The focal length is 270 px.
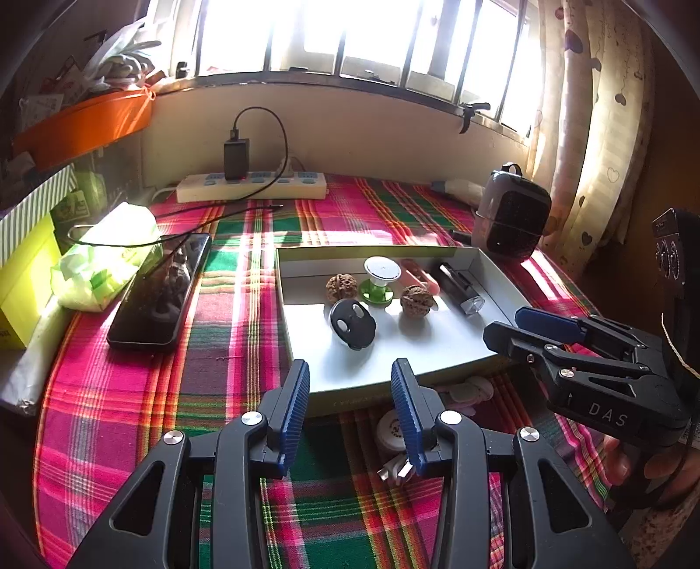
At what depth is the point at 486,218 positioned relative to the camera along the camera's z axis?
0.330 meters

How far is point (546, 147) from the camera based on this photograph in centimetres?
41.9

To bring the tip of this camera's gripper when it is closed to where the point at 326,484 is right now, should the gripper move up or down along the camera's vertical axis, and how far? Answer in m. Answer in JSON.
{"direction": "down", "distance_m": 0.076}

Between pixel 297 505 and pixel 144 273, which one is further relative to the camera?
pixel 144 273

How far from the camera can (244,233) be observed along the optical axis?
0.312 m

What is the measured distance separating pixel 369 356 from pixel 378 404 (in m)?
0.043

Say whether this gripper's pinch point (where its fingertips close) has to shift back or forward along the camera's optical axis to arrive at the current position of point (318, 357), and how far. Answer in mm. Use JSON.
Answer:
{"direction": "forward", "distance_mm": 67}

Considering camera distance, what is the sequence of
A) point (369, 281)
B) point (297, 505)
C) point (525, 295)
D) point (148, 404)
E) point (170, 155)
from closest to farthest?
point (297, 505) < point (148, 404) < point (369, 281) < point (525, 295) < point (170, 155)

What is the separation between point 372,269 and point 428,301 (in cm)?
5.7

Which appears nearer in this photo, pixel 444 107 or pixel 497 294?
pixel 497 294

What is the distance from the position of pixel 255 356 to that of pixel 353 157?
1.554ft

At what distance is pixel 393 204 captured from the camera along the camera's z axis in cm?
45.9

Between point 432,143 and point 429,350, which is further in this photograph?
point 432,143

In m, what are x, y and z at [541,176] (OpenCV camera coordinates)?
(0.447, -0.283, 0.464)

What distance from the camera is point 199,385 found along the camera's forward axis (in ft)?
0.535

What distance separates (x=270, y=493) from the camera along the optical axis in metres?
0.121

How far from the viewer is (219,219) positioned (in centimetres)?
32.8

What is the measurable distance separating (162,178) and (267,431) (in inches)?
22.55

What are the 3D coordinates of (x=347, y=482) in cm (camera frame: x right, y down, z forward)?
(-0.1, 11.1, 13.5)

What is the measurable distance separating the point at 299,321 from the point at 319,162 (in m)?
0.410

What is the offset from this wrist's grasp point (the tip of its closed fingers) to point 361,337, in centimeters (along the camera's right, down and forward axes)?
(0.9, -0.4, 7.5)

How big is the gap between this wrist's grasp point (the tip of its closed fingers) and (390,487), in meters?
0.086

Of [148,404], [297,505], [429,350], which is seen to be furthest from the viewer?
[429,350]

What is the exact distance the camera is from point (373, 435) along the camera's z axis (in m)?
0.160

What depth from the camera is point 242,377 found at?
177 mm

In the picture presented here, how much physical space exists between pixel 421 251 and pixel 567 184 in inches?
16.81

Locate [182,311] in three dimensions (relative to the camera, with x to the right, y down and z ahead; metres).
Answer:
(-0.140, 0.011, 0.194)
